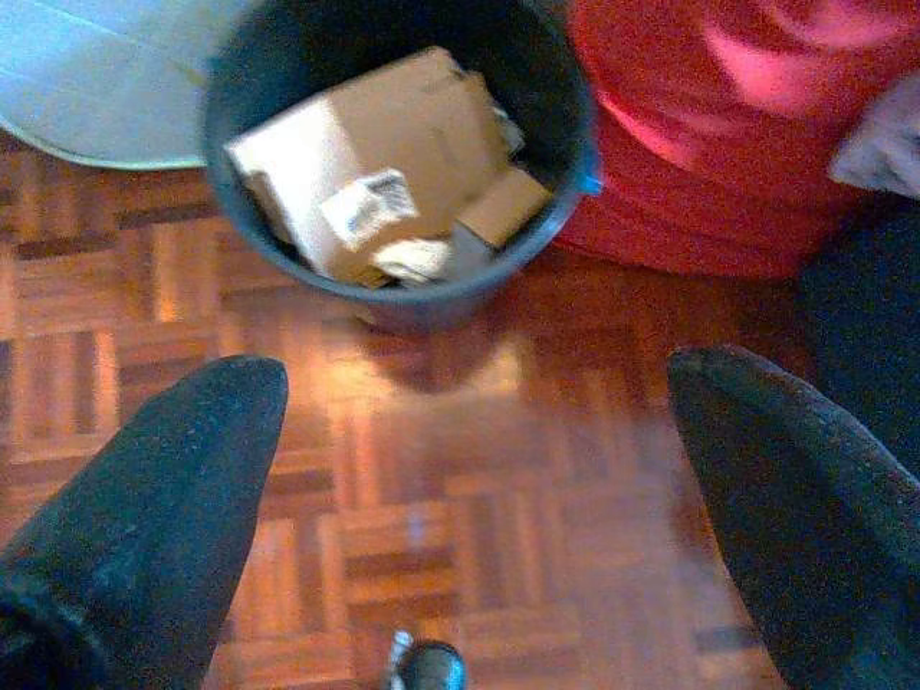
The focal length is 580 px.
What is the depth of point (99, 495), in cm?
6.1
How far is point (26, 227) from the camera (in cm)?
72.7
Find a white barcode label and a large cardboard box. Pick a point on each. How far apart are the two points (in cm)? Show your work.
White barcode label: pixel (378, 200), depth ≈ 60.0 cm
Large cardboard box: pixel (417, 118), depth ≈ 56.6 cm
Difference in the image plane ≈ 8.5 cm
Depth difference = 60.0 - 56.6 = 3.4 cm
Straight-line distance = sqrt(difference in the image plane^2 + depth difference^2) = sqrt(8.5^2 + 3.4^2) = 9.2 cm
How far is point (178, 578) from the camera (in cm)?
6.4
